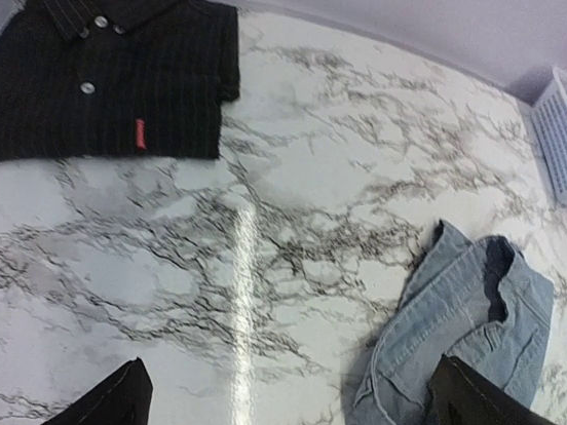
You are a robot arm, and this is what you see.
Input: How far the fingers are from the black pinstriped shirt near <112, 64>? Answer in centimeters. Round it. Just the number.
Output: 32
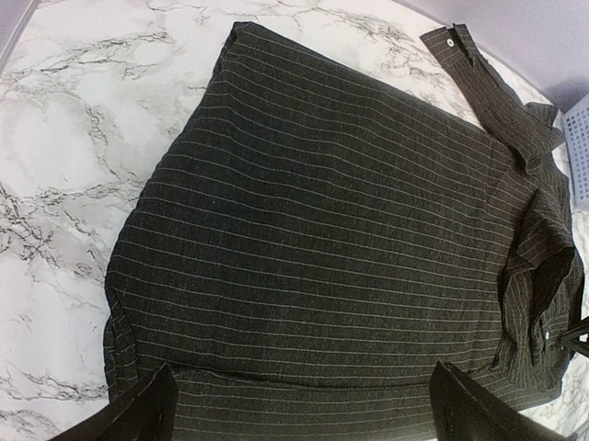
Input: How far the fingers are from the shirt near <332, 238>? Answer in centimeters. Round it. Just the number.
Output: 17
